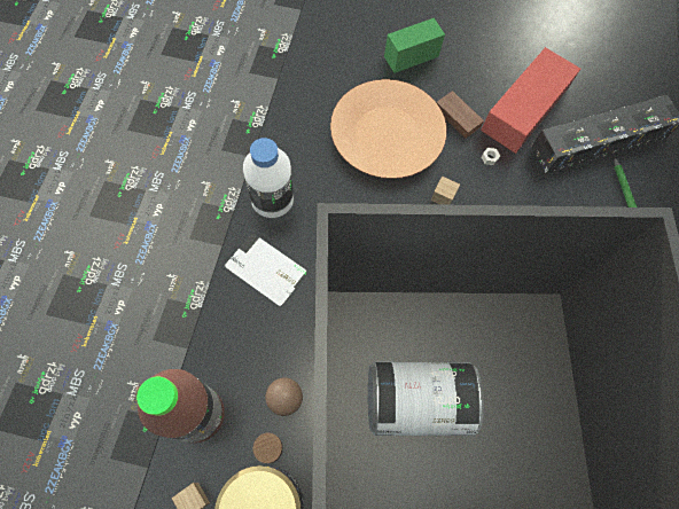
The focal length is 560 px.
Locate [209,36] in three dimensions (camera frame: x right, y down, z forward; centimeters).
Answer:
(-36.7, -61.5, 155.5)

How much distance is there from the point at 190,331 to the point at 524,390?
826 mm

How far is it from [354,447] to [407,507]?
80 mm

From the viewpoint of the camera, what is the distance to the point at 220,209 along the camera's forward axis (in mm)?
1361

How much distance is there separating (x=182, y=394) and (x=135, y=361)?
81.1 cm

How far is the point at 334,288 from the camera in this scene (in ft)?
2.125

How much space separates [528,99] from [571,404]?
0.384 m

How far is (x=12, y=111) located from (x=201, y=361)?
3.881ft

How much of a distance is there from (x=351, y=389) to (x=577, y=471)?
0.256 metres

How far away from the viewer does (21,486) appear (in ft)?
3.687

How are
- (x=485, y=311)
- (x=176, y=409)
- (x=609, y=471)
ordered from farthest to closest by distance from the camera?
(x=485, y=311)
(x=609, y=471)
(x=176, y=409)

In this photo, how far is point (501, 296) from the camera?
66.6 centimetres

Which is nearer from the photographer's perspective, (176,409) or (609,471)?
(176,409)

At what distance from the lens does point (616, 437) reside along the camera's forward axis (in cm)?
53.9

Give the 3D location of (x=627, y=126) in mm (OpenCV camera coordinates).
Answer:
(372, -165, 715)

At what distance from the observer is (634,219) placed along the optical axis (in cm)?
47.1

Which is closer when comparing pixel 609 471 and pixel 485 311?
pixel 609 471

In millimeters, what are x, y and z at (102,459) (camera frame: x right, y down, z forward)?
(-488, 422, 1147)

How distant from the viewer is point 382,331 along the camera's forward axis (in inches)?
25.41

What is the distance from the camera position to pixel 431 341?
2.110 ft

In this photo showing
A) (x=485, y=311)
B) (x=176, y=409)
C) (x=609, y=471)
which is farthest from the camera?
(x=485, y=311)

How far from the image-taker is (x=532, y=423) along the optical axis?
0.613 metres
